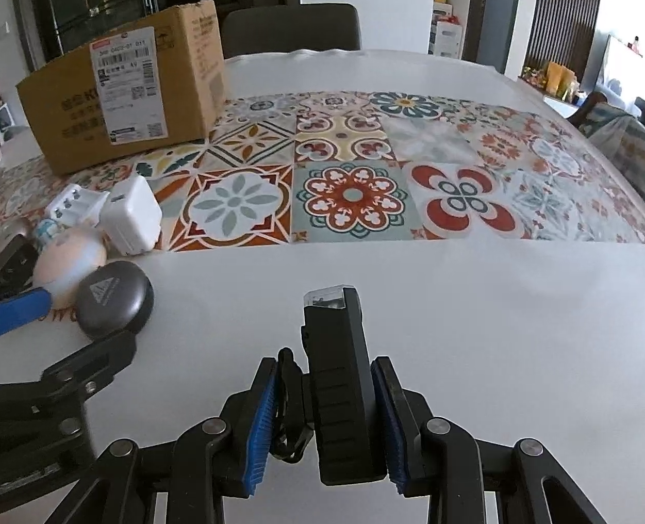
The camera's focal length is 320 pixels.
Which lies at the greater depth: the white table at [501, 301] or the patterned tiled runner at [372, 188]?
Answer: The patterned tiled runner
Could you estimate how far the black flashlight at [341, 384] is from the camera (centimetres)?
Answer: Approximately 9.5 centimetres
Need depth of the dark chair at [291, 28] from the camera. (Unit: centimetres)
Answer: Approximately 67.9 centimetres
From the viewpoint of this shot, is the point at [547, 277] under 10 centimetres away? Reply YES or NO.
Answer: NO
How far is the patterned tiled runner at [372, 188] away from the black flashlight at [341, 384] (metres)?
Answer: Approximately 0.182 metres
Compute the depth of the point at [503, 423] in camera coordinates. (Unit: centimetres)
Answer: Approximately 12.8 centimetres
